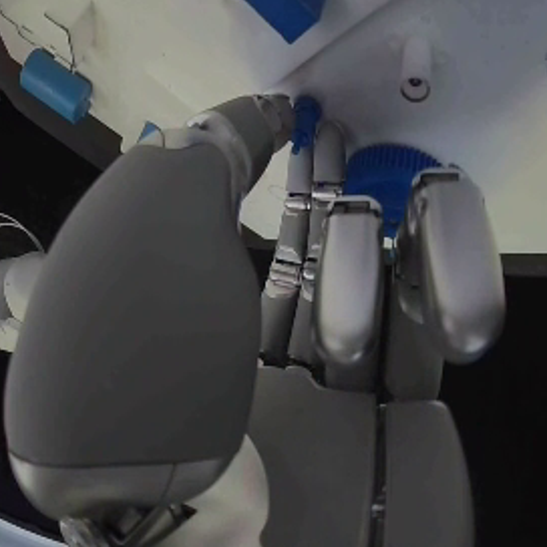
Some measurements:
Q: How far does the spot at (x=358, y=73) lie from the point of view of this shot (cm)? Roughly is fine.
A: The camera is 9 centimetres from the spot at (x=358, y=73).
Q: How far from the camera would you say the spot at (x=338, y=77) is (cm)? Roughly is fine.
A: Roughly 10 centimetres.
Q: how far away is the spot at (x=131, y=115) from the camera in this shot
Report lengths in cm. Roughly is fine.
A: About 19 centimetres.
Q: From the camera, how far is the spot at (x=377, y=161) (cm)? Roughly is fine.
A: It's roughly 13 centimetres from the lens.
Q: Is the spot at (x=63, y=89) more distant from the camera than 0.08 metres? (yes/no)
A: Yes.
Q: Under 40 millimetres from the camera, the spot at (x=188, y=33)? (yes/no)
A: No.
